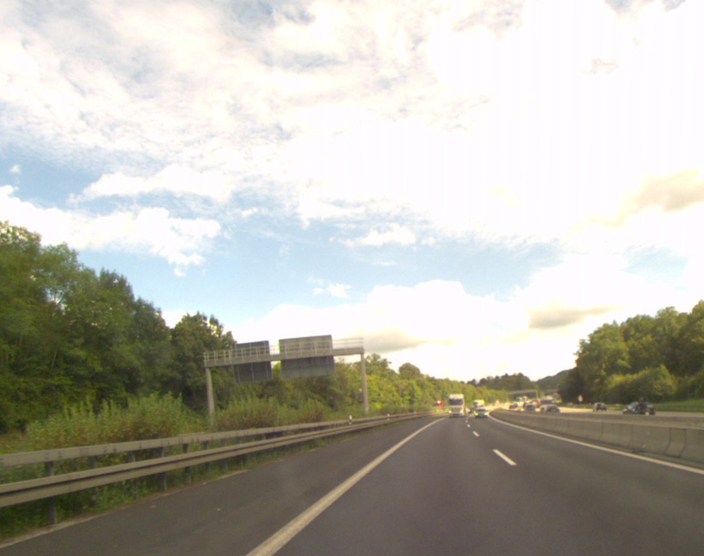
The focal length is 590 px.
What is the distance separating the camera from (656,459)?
49.8 feet

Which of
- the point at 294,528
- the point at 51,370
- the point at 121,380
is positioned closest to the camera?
the point at 294,528

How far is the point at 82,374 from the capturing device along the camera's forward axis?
1826 inches

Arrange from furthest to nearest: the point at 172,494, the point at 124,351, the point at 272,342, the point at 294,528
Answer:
the point at 272,342 > the point at 124,351 > the point at 172,494 > the point at 294,528

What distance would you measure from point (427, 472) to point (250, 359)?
1900 inches

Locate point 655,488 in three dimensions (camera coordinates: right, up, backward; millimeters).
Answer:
(5757, -3880, -10048)

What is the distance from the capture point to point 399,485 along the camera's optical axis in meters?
12.4

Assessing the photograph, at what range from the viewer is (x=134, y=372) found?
52834mm

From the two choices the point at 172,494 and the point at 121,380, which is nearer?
the point at 172,494

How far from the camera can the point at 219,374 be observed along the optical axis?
2660 inches

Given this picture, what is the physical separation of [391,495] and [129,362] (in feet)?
133

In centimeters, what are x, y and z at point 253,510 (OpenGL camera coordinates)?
(-171, -404, -1008)

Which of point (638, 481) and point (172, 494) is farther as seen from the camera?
point (172, 494)

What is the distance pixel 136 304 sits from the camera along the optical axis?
2096 inches

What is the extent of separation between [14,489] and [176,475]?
5.92 m

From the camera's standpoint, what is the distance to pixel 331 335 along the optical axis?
201 feet

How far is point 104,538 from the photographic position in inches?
333

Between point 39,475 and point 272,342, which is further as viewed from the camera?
point 272,342

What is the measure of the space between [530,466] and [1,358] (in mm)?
35353

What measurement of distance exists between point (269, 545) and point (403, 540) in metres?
1.72

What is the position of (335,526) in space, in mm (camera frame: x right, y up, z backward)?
(-248, -3561, -8157)

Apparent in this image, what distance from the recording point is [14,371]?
137 ft

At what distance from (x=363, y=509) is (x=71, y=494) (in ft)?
15.6
